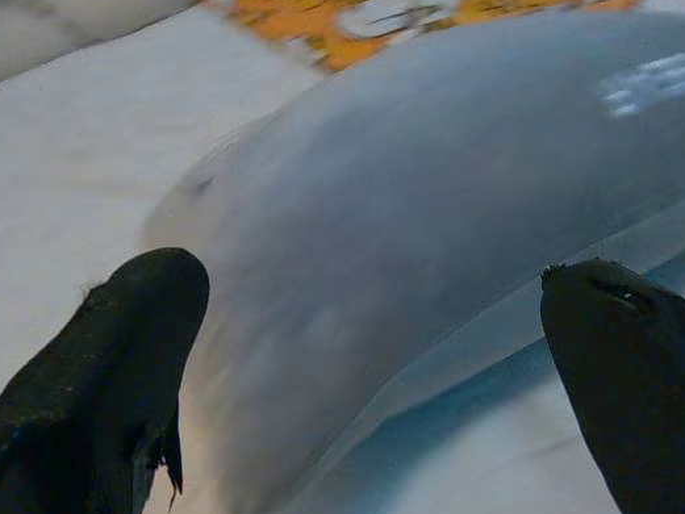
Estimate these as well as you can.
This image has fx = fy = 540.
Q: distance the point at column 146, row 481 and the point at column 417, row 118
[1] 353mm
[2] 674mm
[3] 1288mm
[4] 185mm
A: [4] 185mm
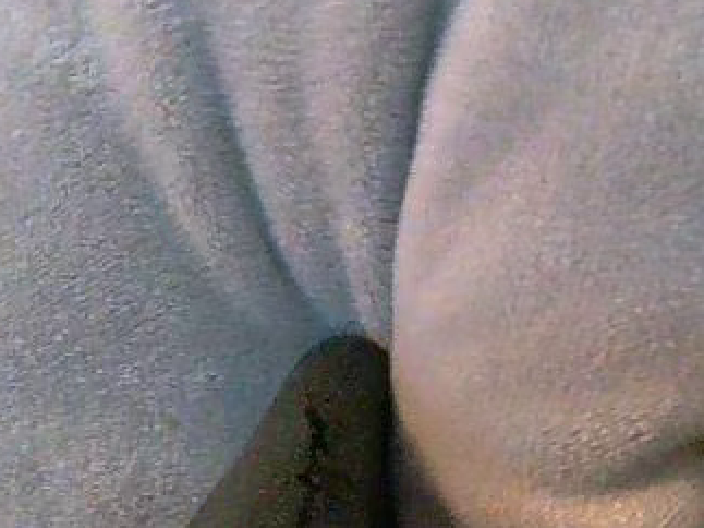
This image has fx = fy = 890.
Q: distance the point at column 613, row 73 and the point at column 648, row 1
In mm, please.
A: 6mm
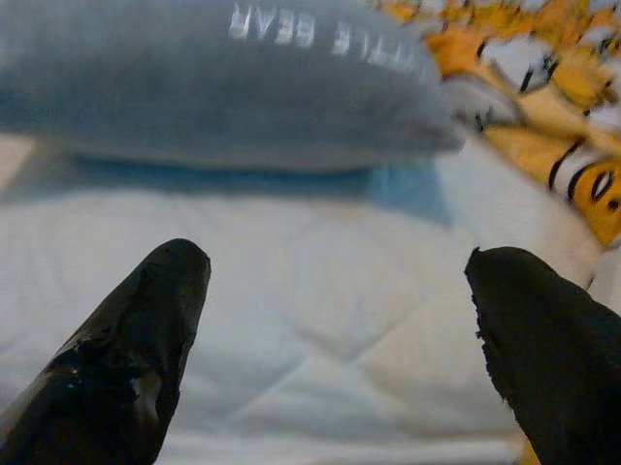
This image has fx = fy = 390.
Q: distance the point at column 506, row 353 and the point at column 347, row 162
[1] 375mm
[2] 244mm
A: [2] 244mm
